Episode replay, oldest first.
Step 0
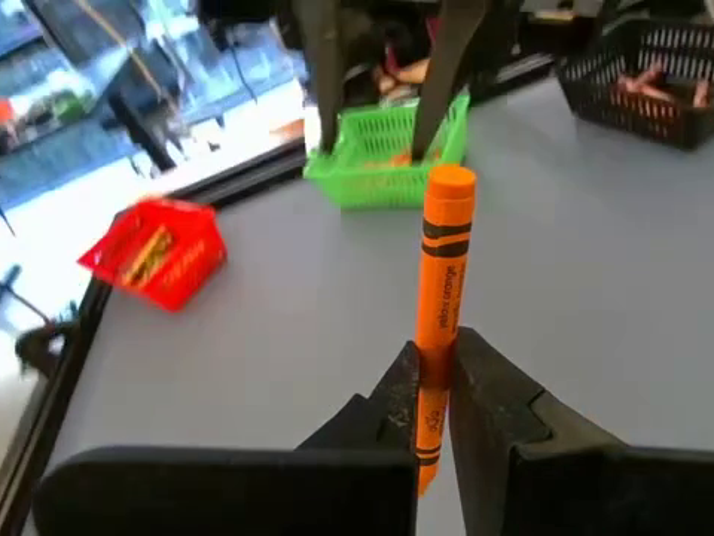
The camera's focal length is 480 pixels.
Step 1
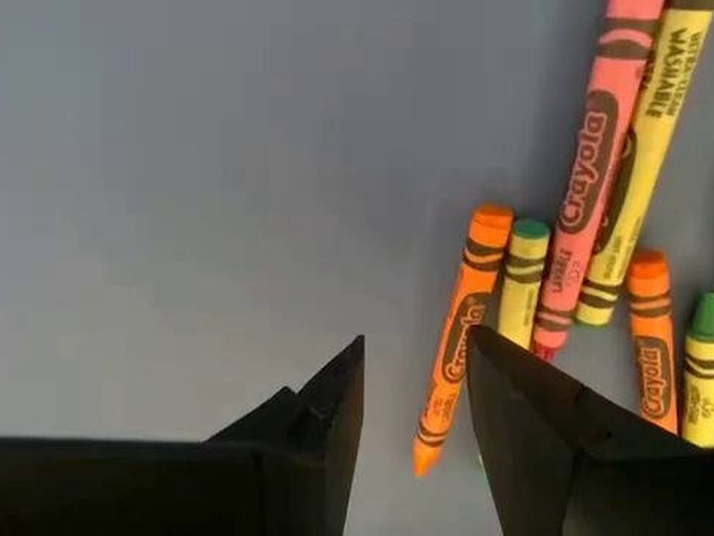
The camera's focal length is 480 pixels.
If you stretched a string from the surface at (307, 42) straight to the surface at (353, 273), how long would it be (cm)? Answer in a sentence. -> The surface at (353, 273) lies at a distance from the surface at (307, 42) of about 5.4 centimeters.
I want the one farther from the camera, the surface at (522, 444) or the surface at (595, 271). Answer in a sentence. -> Of the pair the surface at (522, 444) and the surface at (595, 271), the one farther out is the surface at (595, 271).
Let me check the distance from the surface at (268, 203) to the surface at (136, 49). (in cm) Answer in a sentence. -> The straight-line distance between the surface at (268, 203) and the surface at (136, 49) is 4.2 centimeters.
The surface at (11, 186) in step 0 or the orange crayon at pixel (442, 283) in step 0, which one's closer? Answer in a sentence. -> In the comparison between the orange crayon at pixel (442, 283) in step 0 and the surface at (11, 186) in step 0, the closer to the camera is the orange crayon at pixel (442, 283) in step 0.
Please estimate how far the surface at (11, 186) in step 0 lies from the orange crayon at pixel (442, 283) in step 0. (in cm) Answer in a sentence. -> Going straight from the surface at (11, 186) in step 0 to the orange crayon at pixel (442, 283) in step 0 covers 391.2 centimeters.
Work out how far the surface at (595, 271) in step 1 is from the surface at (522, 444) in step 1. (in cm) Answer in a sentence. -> The real-world distance between the surface at (595, 271) in step 1 and the surface at (522, 444) in step 1 is approximately 5.2 centimeters.
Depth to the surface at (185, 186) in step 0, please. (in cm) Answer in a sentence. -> The surface at (185, 186) in step 0 sits 67.3 centimeters from the camera.
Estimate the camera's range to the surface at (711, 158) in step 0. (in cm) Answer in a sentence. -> The surface at (711, 158) in step 0 sits 38.2 centimeters from the camera.
